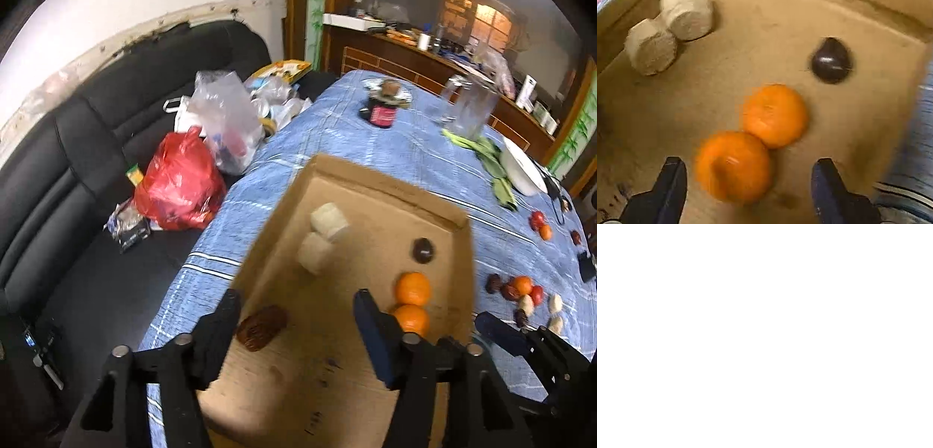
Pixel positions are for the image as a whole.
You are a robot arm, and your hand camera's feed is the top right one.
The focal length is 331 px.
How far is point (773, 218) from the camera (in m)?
0.157
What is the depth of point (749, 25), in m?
0.231
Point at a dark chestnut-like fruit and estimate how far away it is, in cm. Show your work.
Location: (831, 61)
Opposite edges: (819, 79), (846, 46)
Size in pixels = sqrt((846 - 819)**2 + (79 - 46)**2) = 43 px
Actual size ~ 2.5 cm
Distance from the camera = focal length * actual size / size in pixels = 331 * 2.5 / 43 = 19.2 cm
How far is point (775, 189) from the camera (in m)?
0.165
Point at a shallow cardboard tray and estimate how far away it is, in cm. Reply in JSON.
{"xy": [924, 15], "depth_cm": 18.1}
